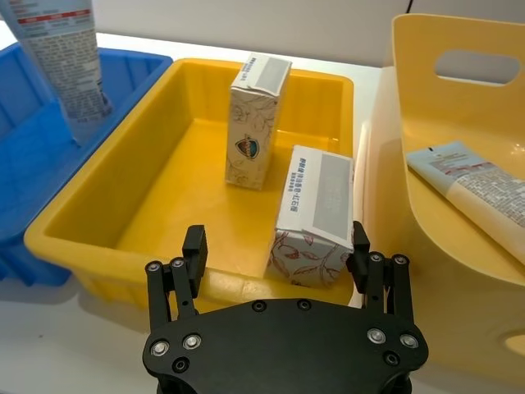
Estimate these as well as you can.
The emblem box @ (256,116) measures 4 centimetres across.
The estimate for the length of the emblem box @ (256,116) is 11 centimetres.
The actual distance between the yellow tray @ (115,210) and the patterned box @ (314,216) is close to 16 centimetres.
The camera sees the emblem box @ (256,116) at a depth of 23 centimetres.
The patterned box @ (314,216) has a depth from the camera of 14 centimetres.
